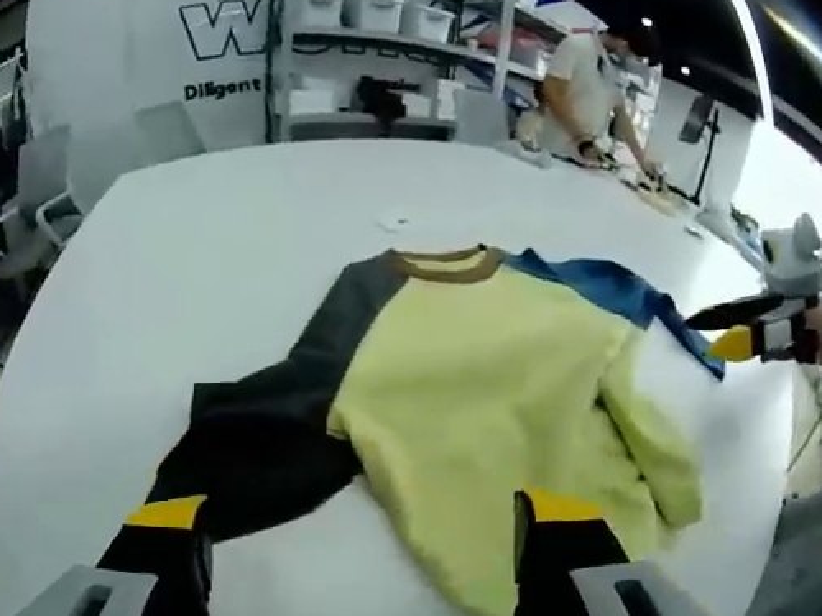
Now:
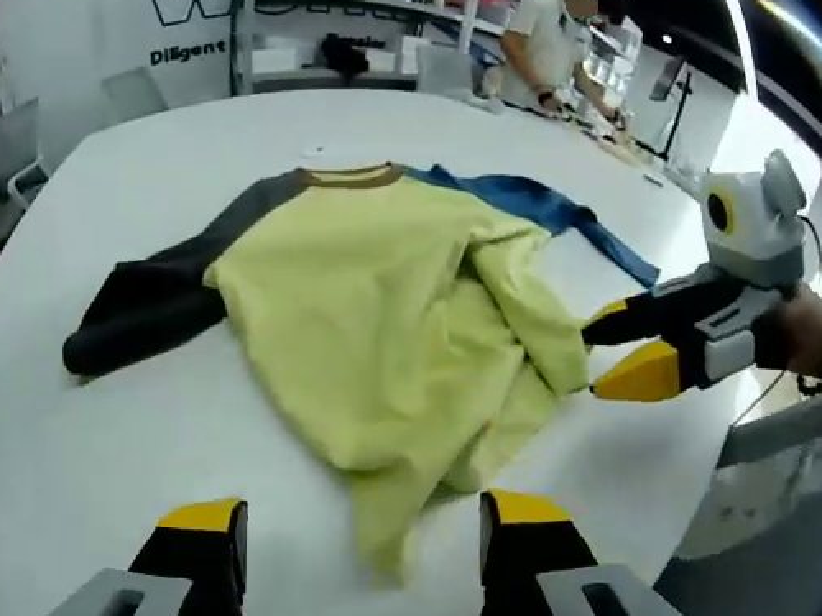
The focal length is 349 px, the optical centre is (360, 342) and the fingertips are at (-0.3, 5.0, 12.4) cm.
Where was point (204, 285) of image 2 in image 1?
[330, 434]
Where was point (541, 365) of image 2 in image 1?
[662, 502]
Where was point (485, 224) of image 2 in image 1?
[609, 340]
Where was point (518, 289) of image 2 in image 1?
[643, 422]
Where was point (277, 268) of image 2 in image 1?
[406, 402]
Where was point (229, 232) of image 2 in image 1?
[340, 350]
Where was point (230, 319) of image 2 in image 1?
[369, 480]
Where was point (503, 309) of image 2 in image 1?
[628, 441]
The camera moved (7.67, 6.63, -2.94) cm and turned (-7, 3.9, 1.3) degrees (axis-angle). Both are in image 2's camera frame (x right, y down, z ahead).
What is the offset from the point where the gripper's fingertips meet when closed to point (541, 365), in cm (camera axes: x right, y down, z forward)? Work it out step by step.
Match in image 1: (662, 502)
Lens distortion: too large to triangulate
Estimated depth ≈ 20.4 cm
Right of the camera ≈ 11.7 cm
Down from the camera ≈ 1.5 cm
Offset = (right, down, depth) - fingertips = (11.7, 1.5, 20.4) - (-0.3, 5.0, 12.4) = (12.0, -3.5, 8.0) cm
Between the fingers? no
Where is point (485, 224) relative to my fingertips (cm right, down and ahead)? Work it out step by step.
Match in image 1: (609, 340)
Lens distortion: too large to triangulate
Estimated depth ≈ 27.6 cm
Right of the camera ≈ 10.9 cm
Down from the camera ≈ -10.3 cm
Offset = (right, down, depth) - fingertips = (10.9, -10.3, 27.6) - (-0.3, 5.0, 12.4) = (11.2, -15.3, 15.2) cm
Between the fingers? no
